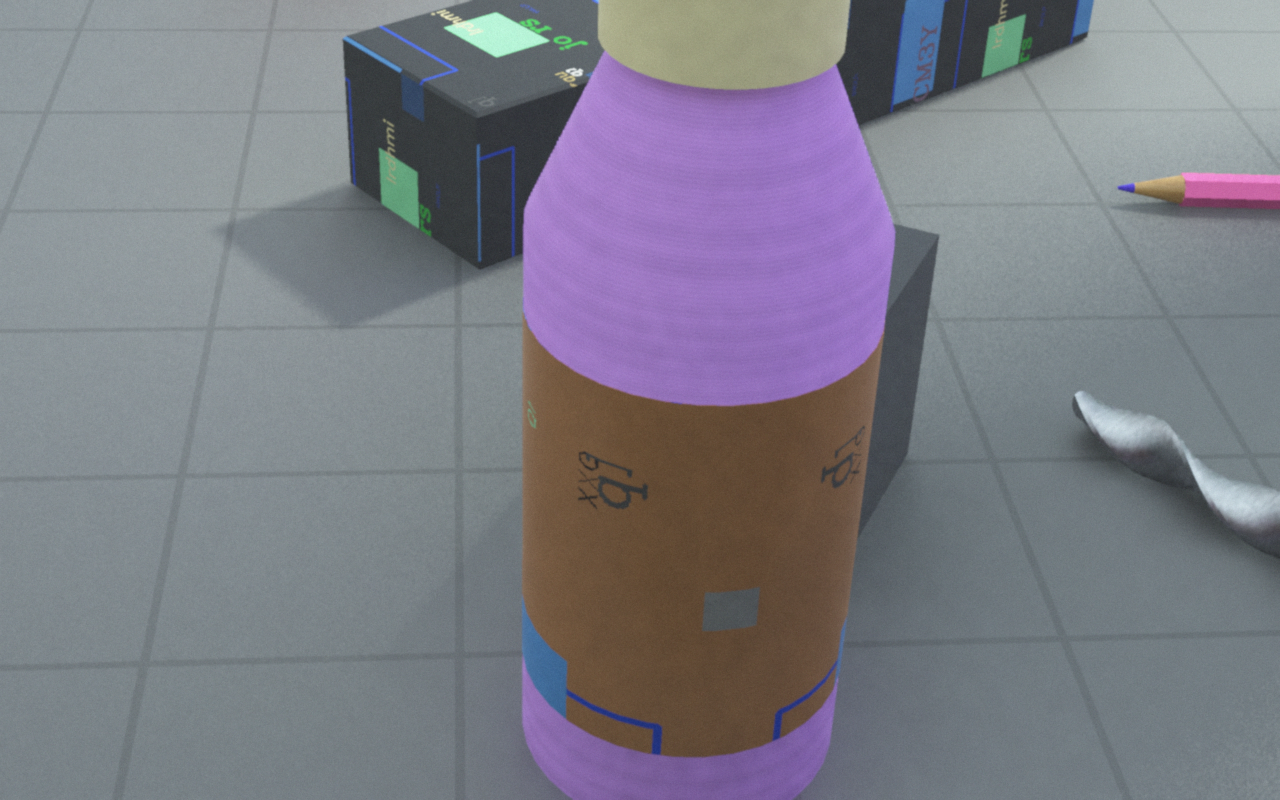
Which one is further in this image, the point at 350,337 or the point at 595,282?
the point at 350,337

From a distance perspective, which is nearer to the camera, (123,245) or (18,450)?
(18,450)

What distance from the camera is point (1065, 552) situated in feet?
1.076

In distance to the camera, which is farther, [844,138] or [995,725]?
[995,725]

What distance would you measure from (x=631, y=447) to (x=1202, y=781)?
0.365ft

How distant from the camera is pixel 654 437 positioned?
0.233 metres

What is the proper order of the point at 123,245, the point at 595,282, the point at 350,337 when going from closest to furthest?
the point at 595,282 < the point at 350,337 < the point at 123,245

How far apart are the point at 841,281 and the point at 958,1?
0.856 ft

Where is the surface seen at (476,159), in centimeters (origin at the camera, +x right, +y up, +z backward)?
(-3.3, 4.9, -38.4)

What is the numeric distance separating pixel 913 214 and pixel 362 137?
0.125 meters

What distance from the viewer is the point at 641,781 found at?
266 mm

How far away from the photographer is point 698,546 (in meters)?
0.241

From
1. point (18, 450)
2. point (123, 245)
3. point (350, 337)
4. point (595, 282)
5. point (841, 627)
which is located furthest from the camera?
point (123, 245)

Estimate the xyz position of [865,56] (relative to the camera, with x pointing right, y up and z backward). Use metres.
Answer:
(0.054, 0.083, -0.453)

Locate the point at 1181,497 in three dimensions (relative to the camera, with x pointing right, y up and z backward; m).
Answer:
(0.099, -0.018, -0.342)

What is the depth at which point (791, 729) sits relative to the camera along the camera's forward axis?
0.267 m

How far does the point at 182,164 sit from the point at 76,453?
0.114 m

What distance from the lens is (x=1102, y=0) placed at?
0.538 m

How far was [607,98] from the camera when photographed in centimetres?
22.5

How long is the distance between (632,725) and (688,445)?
0.049 m

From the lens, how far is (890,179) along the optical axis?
0.441 meters

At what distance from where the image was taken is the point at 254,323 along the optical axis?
0.379 m

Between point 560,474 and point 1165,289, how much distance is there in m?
0.204
